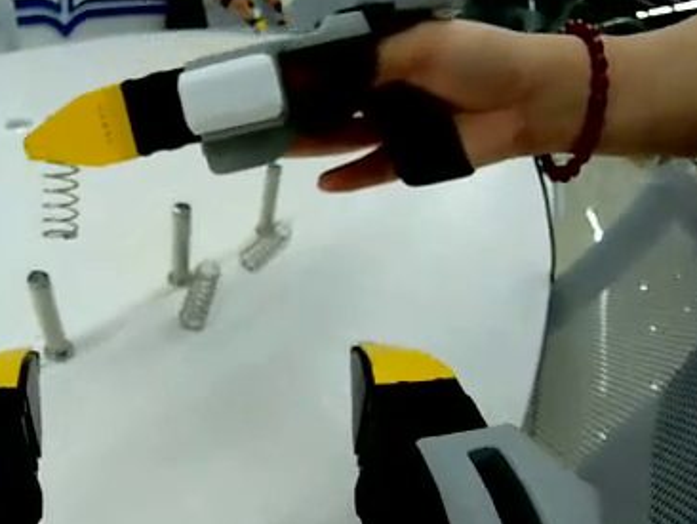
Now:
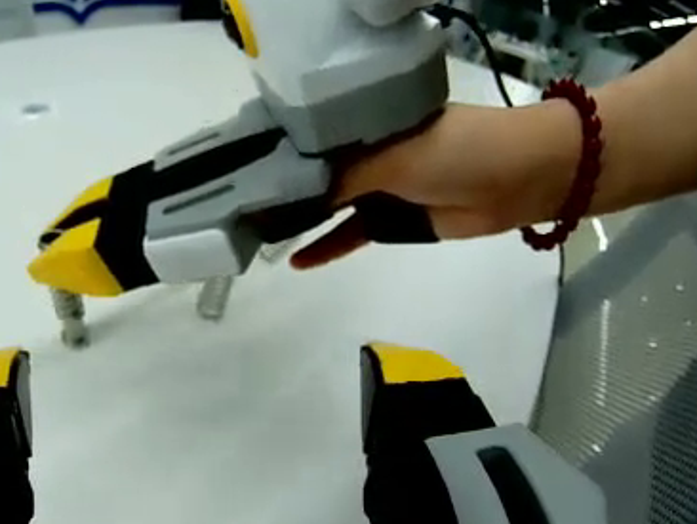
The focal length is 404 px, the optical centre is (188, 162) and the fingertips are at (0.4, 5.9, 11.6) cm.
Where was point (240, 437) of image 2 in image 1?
[231, 444]
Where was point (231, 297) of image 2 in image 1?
[215, 306]
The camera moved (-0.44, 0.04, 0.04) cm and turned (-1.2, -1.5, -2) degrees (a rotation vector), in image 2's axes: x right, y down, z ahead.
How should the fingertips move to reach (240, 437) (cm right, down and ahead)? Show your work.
In image 1: (231, 444)
Lens distortion: too large to triangulate
Estimated depth ≈ 15.7 cm
Right of the camera ≈ 2.5 cm
Down from the camera ≈ 12.9 cm
Offset = (right, down, depth) - fingertips = (2.5, 12.9, 15.7) - (0.4, 5.9, 11.6) = (2.1, 7.0, 4.1) cm
Would the fingertips close on that exact spot? no
